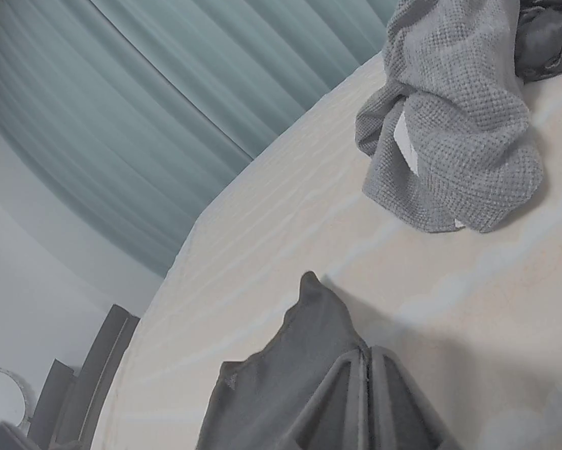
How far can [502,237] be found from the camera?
106 millimetres

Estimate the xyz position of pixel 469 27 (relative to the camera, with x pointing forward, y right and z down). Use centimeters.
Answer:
(10.6, 10.5, -12.2)

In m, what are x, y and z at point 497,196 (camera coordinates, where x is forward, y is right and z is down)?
(0.097, 0.102, -0.013)

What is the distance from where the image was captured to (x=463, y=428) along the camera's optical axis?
0.074 m

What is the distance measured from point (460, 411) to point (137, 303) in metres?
2.620

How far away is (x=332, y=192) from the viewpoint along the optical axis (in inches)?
12.40

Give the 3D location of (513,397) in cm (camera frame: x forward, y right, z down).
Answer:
(6.4, 8.4, 7.1)

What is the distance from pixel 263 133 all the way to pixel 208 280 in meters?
1.111

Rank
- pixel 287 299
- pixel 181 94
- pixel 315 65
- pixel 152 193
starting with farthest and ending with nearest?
pixel 152 193 > pixel 181 94 > pixel 315 65 > pixel 287 299

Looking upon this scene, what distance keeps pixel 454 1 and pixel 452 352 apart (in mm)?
206

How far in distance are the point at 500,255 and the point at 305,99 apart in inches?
53.57

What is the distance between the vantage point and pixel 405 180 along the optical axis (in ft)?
0.547

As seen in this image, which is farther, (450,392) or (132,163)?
(132,163)

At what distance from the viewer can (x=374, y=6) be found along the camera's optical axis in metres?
0.947

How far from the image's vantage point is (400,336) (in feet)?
0.419

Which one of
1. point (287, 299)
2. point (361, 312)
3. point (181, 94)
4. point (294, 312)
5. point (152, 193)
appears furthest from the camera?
point (152, 193)

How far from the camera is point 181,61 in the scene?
1.313 m

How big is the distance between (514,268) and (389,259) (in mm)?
86

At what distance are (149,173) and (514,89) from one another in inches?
78.71

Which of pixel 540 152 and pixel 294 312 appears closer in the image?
pixel 540 152

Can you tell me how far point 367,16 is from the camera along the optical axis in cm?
97.9

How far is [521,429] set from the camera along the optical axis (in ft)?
0.181

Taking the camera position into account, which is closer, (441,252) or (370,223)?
(441,252)
